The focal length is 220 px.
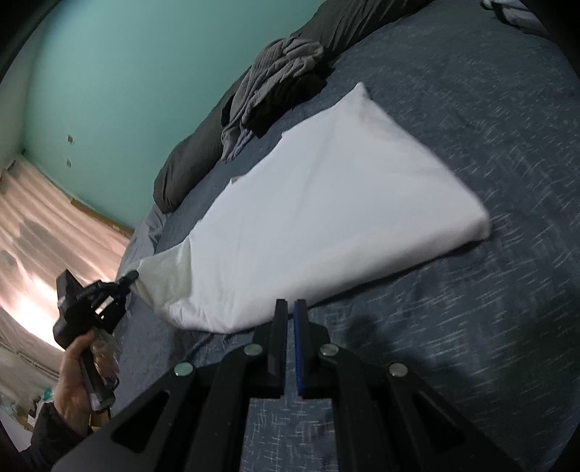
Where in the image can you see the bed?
[489,309]

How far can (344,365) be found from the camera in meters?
0.069

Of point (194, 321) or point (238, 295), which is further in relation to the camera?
point (194, 321)

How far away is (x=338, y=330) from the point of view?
0.493 ft

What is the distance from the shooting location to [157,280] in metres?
0.320

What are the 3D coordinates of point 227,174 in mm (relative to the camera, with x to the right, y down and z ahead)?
(-189, -229, 638)

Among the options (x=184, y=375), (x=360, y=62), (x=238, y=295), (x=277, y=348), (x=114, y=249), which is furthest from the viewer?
(x=114, y=249)

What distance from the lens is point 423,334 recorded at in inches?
4.08

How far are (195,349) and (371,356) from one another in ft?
0.871

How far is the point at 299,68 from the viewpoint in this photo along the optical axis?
18.42 inches

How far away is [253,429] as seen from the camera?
0.465ft

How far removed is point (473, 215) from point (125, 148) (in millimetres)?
1808

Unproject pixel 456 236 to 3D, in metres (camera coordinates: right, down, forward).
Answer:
(0.095, -0.007, 0.101)

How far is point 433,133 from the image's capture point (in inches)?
6.11

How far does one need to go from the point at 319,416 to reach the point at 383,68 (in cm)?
49.8

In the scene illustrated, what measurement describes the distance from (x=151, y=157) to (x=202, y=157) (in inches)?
28.20

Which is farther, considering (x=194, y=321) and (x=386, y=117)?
(x=194, y=321)

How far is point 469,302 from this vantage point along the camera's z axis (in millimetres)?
90
